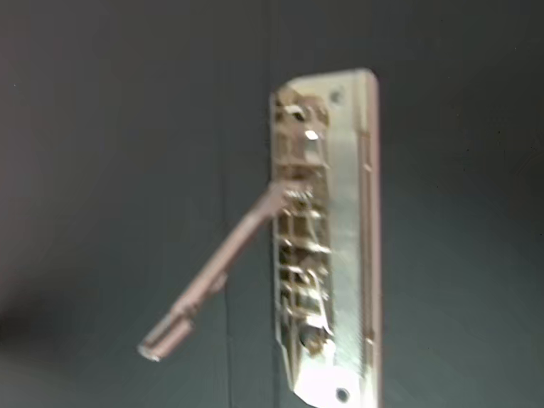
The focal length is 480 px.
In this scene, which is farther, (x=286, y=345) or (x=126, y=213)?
(x=126, y=213)

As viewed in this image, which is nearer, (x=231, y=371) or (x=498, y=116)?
(x=498, y=116)

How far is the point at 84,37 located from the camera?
0.686 ft

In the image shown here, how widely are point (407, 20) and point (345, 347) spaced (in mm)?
92

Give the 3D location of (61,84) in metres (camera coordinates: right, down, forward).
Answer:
(-0.106, -0.056, 0.221)

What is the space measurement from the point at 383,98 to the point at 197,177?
0.074 meters

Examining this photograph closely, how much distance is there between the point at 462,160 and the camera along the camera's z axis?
13.9 cm

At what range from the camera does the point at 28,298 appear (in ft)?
0.845

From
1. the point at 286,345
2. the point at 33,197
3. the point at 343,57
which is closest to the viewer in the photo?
the point at 343,57

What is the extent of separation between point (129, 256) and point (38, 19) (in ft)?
0.416

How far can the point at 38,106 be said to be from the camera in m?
0.234

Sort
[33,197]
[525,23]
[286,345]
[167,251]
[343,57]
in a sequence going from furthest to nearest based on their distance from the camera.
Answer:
[33,197], [167,251], [286,345], [343,57], [525,23]

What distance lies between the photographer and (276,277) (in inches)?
6.75

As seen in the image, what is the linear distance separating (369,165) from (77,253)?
0.496 ft

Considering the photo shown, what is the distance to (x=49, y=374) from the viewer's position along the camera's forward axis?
253 mm

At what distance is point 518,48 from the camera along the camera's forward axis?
131mm

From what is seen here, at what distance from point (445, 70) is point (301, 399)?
0.108m

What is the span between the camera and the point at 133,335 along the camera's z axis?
21.3cm

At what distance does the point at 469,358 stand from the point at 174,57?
0.440 ft

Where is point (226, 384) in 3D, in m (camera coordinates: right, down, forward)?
(-0.019, 0.065, 0.189)

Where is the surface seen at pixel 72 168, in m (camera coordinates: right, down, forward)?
(-0.100, -0.016, 0.224)

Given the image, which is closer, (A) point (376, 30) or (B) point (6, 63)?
(A) point (376, 30)

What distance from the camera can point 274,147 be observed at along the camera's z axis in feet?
0.545
